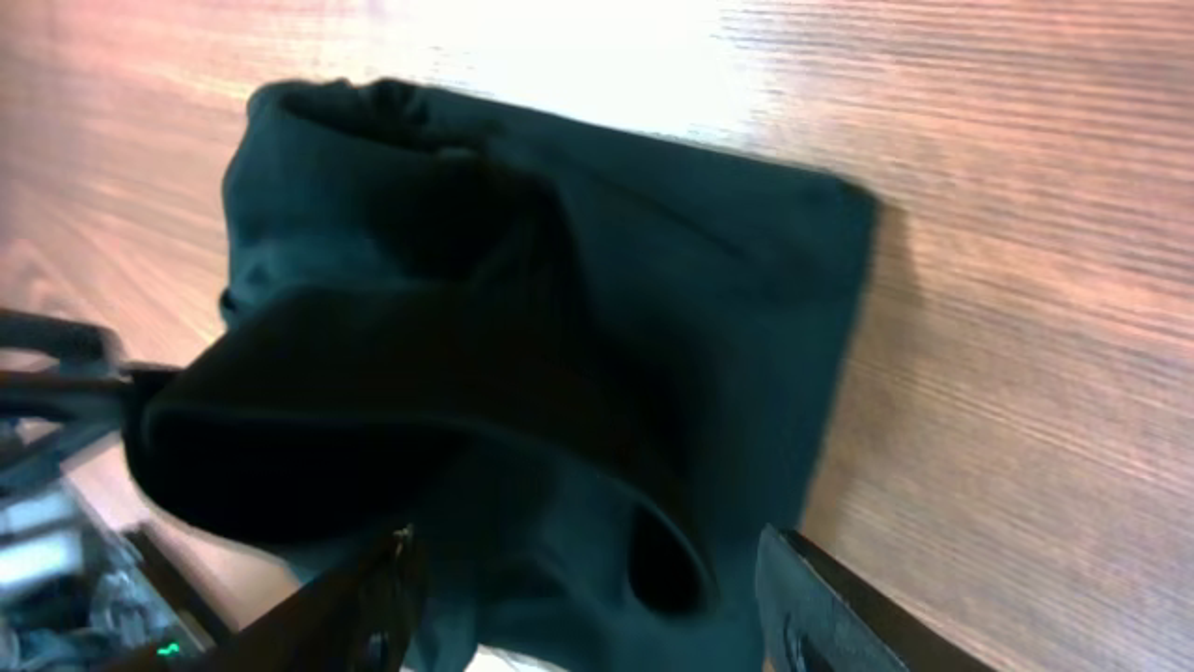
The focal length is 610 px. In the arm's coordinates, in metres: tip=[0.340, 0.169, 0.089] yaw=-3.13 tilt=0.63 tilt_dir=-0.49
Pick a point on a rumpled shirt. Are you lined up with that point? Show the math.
Rumpled shirt: at (558, 320)
Spot straight below the gripper: (775, 412)
Gap right in the picture: about -0.066 m
Gap up in the picture: about 0.025 m
Picture right, in the arm's axes = (cos(yaw), sin(yaw)) = (cos(-3.13), sin(-3.13)) = (-1.000, -0.012)
Picture up, in the arm's axes = (-sin(yaw), cos(yaw)) = (0.012, -1.000)
Move = gap right * picture right + gap up * picture up = -0.066 * (-1.000, -0.012) + 0.025 * (0.012, -1.000) = (0.066, -0.024) m
Goal = tip + move = (0.340, 0.169) + (0.066, -0.024) = (0.406, 0.145) m
Distance to move = sqrt(0.066^2 + (-0.024)^2) = 0.070 m
Lined up (within 0.02 m)? 0.070 >= 0.02, so no
